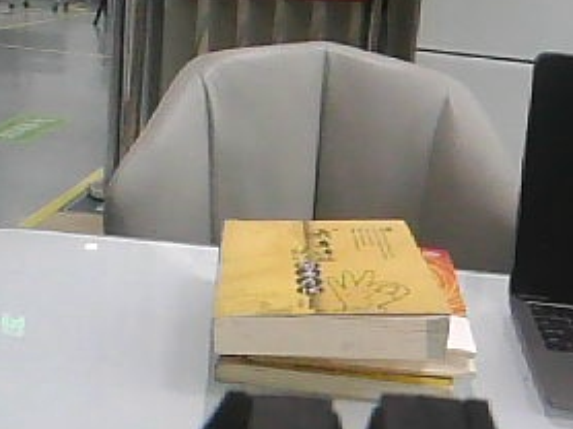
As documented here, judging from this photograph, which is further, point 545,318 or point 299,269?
point 545,318

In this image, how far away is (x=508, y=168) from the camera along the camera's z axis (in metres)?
1.139

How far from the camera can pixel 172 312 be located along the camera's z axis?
778 mm

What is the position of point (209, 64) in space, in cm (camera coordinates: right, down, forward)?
(-9.1, -17.6, 120.9)

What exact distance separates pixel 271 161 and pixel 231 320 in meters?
0.613

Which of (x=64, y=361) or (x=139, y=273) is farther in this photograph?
(x=139, y=273)

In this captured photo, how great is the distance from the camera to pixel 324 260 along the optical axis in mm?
708

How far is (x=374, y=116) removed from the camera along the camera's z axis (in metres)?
1.214

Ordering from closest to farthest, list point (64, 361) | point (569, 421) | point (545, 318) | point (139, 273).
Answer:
point (569, 421) → point (64, 361) → point (545, 318) → point (139, 273)

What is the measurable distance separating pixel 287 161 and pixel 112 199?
0.727 ft

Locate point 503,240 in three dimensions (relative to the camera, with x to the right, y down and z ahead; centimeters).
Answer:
(23.8, 2.8, 109.2)

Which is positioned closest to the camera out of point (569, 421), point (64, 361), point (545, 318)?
point (569, 421)

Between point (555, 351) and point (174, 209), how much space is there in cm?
53.7

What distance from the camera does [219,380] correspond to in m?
0.658

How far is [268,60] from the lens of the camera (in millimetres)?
1220

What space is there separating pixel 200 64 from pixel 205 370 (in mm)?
613

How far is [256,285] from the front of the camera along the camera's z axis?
26.04 inches

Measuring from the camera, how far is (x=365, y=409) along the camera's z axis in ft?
2.093

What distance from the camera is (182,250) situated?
934 millimetres

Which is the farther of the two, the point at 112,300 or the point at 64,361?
the point at 112,300

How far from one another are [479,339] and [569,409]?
133mm

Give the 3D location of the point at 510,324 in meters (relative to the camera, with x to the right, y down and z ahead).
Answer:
(0.178, 0.088, 0.794)

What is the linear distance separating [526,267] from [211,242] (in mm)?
447
